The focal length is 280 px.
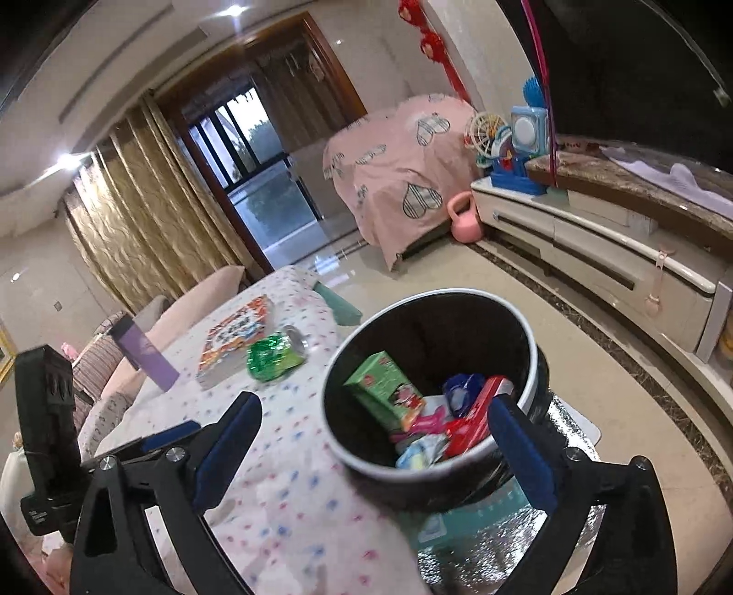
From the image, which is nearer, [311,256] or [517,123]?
[517,123]

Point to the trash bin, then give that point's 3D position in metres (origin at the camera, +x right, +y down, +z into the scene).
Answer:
(527, 362), at (0.119, 0.037, 0.192)

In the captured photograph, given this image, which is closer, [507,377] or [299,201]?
[507,377]

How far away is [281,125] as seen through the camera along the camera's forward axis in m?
2.855

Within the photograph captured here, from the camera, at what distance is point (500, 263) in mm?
1179

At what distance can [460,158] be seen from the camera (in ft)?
3.987

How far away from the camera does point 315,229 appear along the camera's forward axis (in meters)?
3.380

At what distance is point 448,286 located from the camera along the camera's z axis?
1.228 metres

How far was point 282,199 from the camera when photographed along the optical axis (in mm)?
3465

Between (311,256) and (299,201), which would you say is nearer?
(311,256)

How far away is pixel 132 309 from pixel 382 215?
8.869ft

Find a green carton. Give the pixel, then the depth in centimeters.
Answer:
[385,394], 29.7 centimeters

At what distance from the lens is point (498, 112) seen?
42.12 inches

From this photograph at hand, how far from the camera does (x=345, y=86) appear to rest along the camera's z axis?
1709 mm

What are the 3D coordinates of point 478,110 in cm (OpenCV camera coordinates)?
(56.4, -108.1, 112.9)

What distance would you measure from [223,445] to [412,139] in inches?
62.54

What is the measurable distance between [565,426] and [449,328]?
1.014 feet

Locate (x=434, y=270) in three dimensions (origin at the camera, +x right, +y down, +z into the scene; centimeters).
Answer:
(31.0, -21.6, 137.1)

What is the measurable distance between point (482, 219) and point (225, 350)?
129.5cm
